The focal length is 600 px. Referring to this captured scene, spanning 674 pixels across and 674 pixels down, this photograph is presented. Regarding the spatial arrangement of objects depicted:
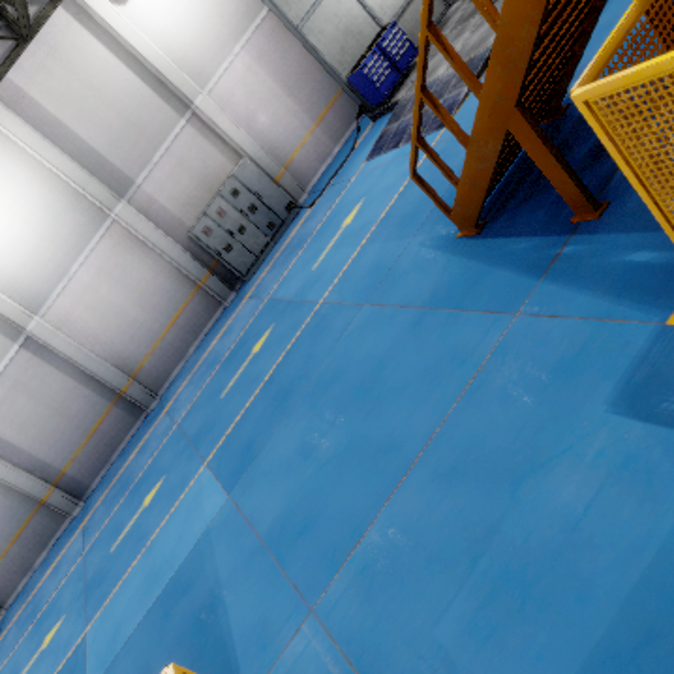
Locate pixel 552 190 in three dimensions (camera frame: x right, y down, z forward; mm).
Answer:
(2763, -1789, 8088)

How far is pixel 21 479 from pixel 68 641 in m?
7.13

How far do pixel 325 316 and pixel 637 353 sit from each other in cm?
713

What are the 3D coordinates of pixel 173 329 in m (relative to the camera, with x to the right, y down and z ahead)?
(-5.04, -0.09, 18.81)

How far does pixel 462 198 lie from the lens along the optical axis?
27.8 ft

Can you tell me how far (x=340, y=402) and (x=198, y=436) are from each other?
553 centimetres

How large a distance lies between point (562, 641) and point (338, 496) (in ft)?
12.1

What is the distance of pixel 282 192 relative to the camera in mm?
19223

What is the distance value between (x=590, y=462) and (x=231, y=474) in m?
6.97

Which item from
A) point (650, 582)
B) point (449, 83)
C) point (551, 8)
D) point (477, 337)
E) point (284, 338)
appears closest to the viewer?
point (650, 582)

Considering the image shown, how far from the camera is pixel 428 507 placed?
583 cm

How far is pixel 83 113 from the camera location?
1760cm

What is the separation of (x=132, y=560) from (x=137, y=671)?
3.41 meters

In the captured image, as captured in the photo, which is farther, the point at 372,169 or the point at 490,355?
the point at 372,169

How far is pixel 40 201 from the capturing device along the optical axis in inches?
680

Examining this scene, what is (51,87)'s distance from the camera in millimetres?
17274

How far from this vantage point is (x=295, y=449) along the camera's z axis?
354 inches

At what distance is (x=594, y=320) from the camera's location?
5.84 metres

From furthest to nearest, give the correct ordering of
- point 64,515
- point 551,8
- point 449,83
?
point 64,515 > point 449,83 > point 551,8

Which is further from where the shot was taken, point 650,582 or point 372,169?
point 372,169

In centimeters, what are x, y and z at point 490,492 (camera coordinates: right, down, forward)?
(141, 145, 533)

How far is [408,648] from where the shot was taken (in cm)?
482

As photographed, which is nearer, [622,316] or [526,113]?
[622,316]
